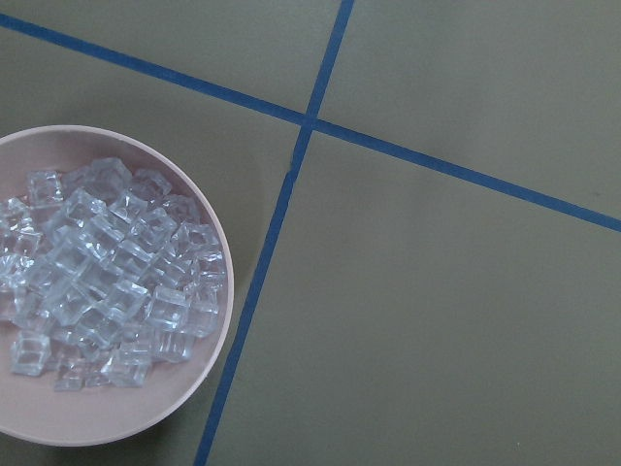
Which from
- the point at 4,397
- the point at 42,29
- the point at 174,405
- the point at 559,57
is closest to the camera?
the point at 174,405

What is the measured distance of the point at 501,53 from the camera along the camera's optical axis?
0.386m

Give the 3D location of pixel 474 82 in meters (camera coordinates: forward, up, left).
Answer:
(0.386, 0.129, -0.140)

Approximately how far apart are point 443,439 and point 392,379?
0.072 m

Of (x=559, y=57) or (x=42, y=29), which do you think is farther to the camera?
(x=559, y=57)

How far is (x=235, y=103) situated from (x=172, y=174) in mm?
110

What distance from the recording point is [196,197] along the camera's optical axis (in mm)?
296

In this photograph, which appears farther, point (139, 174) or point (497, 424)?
point (497, 424)

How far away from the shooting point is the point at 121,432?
0.950 ft

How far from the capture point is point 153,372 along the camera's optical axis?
33.6 cm

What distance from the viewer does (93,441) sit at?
0.284m

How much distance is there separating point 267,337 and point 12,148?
0.762 ft

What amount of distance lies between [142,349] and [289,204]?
0.161 metres

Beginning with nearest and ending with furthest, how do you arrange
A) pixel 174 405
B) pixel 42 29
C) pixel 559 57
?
pixel 174 405, pixel 42 29, pixel 559 57

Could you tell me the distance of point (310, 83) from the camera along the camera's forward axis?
0.378 metres

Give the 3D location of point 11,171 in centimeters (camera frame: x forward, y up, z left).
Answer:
(30.4, 4.1, 20.4)

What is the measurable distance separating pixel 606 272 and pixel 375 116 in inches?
9.86

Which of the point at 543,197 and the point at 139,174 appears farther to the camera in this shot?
the point at 543,197

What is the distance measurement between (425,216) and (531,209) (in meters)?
0.094

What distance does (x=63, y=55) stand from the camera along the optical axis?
1.200 feet

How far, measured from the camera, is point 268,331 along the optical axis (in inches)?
15.17

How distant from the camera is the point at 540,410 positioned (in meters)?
0.402

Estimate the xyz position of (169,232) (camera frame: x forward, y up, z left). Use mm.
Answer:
(325, -1, 103)
